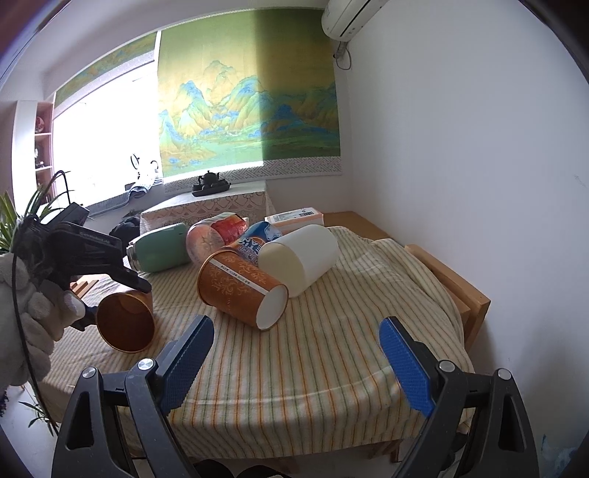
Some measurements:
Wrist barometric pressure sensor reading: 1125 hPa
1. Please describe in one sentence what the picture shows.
Several cups and other containers rest on a table covered with a striped cloth in a bright room, while a gloved hand operates a black gripper at the left and two dark gripper fingers appear in the foreground.
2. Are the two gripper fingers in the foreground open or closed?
Open, holding nothing
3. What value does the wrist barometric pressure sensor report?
1125 hPa
4. Estimate the distance from the camera to the spot at pixel 217,257. In cm, please.
The camera is 24.6cm from the spot at pixel 217,257.
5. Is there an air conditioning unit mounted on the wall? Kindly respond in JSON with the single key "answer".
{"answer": "yes"}
